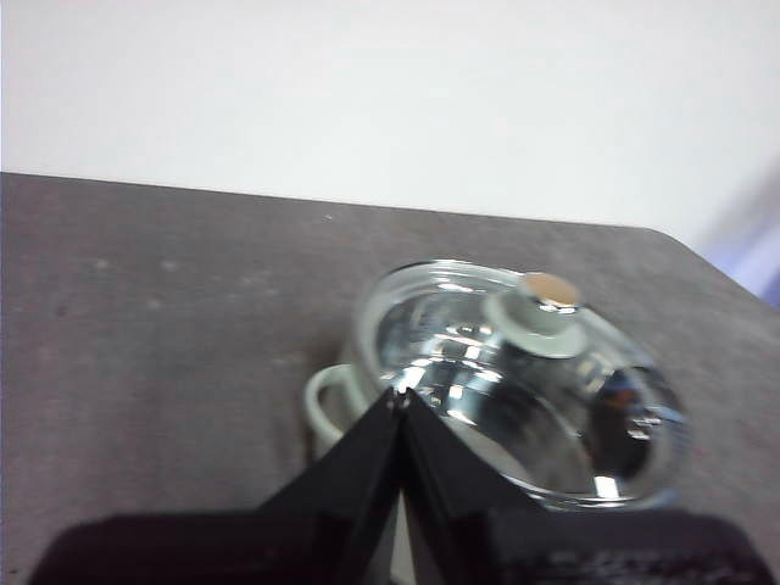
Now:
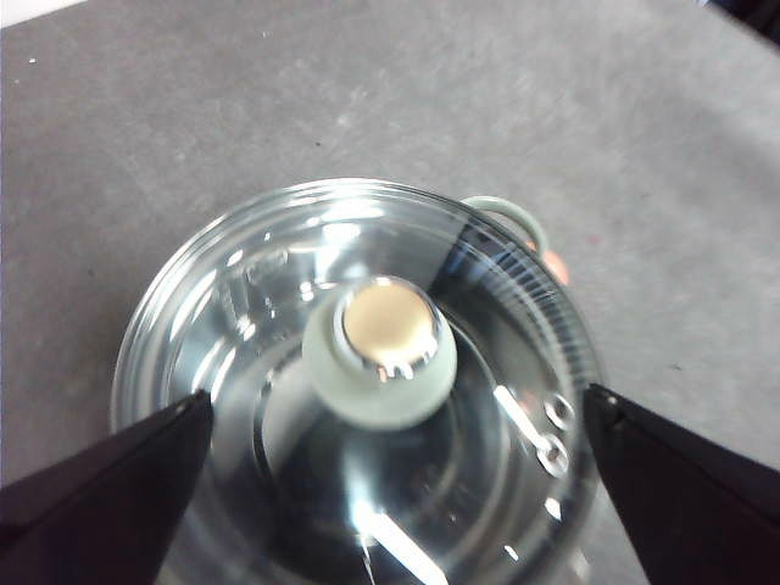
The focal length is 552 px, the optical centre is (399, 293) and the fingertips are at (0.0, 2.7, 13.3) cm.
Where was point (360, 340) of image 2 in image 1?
[535, 291]
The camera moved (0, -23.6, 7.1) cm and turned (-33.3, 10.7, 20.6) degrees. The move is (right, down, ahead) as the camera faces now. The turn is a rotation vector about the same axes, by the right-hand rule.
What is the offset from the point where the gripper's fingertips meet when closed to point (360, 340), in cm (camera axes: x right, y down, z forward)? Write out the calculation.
Match in image 1: (535, 291)
Lens distortion: small
Without the rotation = (535, 291) rotated by (33.3, -10.7, -20.6) degrees = (369, -102)
Parallax in y = -102 − 340 = -442 px
Pixels from centre = -102 − 293 = -395 px
Depth = (focal length × move down − pixels from centre × move ahead) ÷ parallax = (552 × (-23.6) − (-395) × 7.1) ÷ (-442) = (-13027.2 − (-2804.5)) ÷ (-442) = -10222.7 ÷ (-442) = 23.1 cm
Right of the camera = (x − centre x) × depth ÷ focal length = (360 − 399) × 23.1 ÷ 552 = -1.6 cm
Down from the camera = (y − centre y) × depth ÷ focal length = (340 − 293) × 23.1 ÷ 552 = 2.0 cm
From the fingertips = (right, down, depth) − fingertips = (-1.6, 2.0, 23.1) − (0.0, 2.7, 13.3) = (-1.6, -0.7, 9.8) cm
Would closing now pinch that exact spot? no
